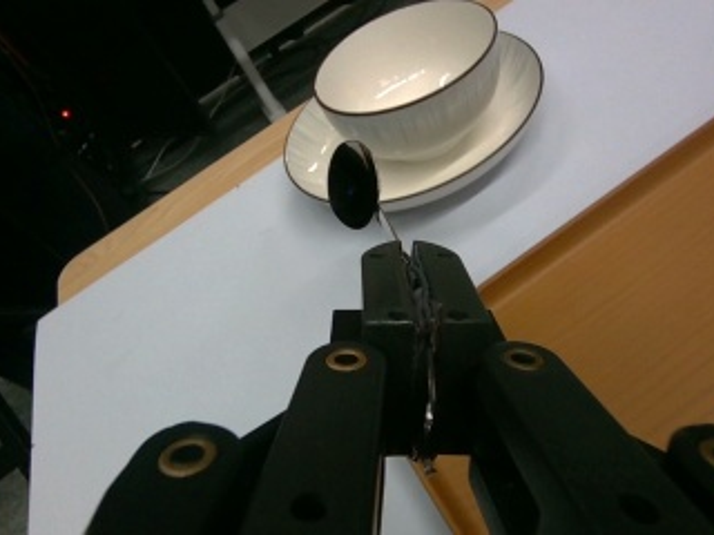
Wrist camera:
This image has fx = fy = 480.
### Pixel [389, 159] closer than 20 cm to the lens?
no

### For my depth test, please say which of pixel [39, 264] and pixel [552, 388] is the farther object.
Looks like pixel [39, 264].

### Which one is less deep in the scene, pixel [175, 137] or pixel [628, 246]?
Pixel [628, 246], it seems.

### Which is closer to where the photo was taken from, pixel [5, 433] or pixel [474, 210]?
Looks like pixel [474, 210].

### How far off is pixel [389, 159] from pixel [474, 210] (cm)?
Somewhere around 7.5 cm.

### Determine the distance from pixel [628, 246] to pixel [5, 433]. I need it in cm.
~143.6 cm

